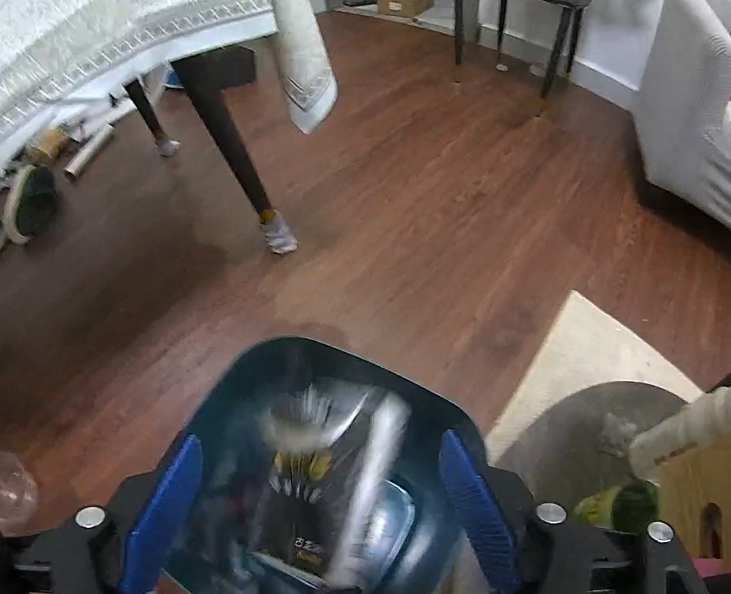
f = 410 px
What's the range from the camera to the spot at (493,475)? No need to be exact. about 0.09 m
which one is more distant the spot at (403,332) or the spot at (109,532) the spot at (403,332)
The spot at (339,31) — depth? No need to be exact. about 1.56 m
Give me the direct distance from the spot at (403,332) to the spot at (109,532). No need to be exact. about 0.62 m
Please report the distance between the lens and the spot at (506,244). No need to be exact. about 0.78 m
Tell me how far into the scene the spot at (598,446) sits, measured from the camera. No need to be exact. about 0.42 m
